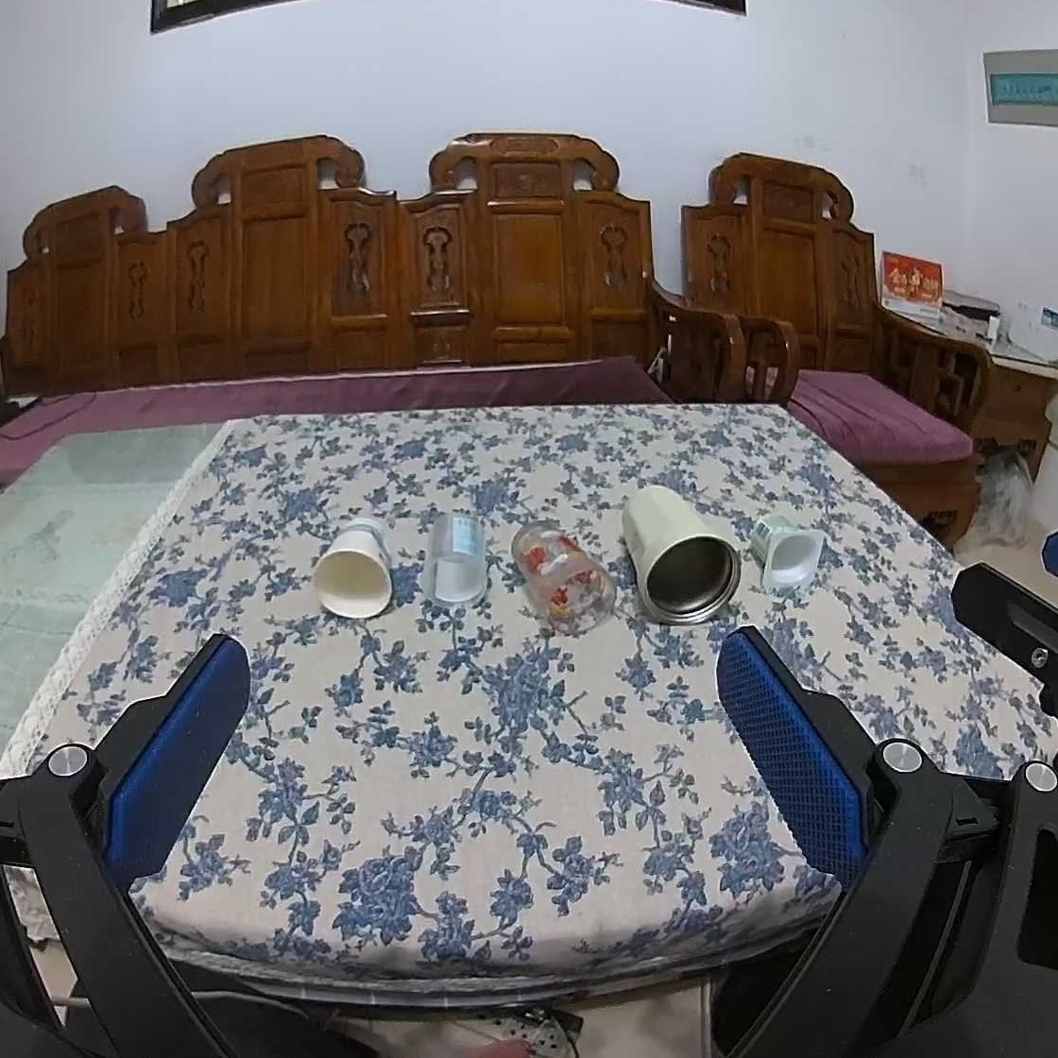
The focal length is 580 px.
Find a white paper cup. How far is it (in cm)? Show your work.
Position in the image: (353, 572)
Edge pixels: (315, 569), (391, 567)
Span in the image = sqrt((391 - 315)^2 + (569 - 567)^2) = 76 px
Actual span: about 6.8 cm
Distance from the camera = focal length * actual span / span in the image = 580 * 6.8 / 76 = 51.9 cm
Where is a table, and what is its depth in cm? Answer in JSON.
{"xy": [486, 776], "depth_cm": 35.7}
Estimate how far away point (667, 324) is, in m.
1.396
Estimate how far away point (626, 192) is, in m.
1.502
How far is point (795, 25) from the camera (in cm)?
124.5
